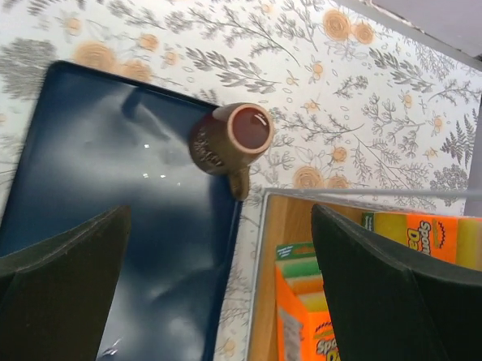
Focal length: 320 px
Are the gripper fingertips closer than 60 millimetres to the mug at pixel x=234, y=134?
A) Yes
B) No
B)
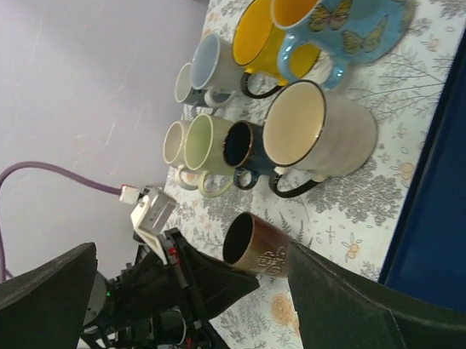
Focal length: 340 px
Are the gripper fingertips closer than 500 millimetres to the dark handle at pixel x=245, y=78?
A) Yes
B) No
A)
